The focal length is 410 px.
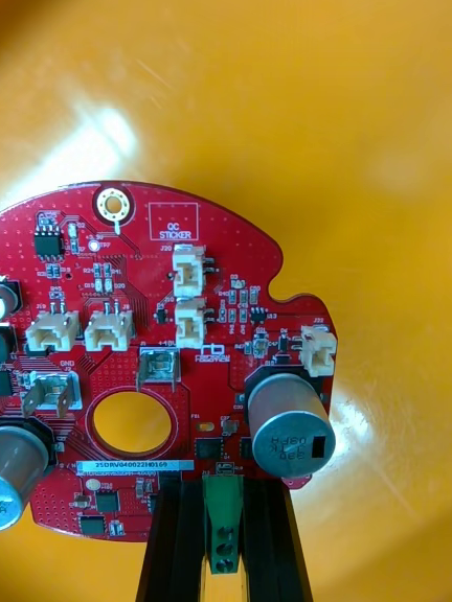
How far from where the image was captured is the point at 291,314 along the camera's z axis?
3.59 inches

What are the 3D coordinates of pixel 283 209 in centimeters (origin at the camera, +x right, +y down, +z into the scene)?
(1.7, -2.7, 12.3)

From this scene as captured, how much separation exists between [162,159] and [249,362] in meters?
0.064

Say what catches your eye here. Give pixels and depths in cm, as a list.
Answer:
- round red circuit board (161, 361): 9.2 cm

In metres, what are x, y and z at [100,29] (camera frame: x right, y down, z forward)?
(-0.033, -0.072, 0.107)

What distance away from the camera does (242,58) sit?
0.363 feet

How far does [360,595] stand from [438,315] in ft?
0.406

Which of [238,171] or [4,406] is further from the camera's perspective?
[238,171]

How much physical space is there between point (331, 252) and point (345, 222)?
1.0 cm

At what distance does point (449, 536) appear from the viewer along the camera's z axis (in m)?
0.162

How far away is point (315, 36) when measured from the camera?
11.0 centimetres

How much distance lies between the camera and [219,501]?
0.312 feet

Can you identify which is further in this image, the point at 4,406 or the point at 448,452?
the point at 448,452

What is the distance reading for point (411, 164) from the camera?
4.74 inches

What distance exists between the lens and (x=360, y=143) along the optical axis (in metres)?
0.118

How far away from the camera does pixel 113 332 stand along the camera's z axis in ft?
0.283

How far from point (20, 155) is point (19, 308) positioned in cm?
5.4

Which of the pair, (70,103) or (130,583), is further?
(130,583)
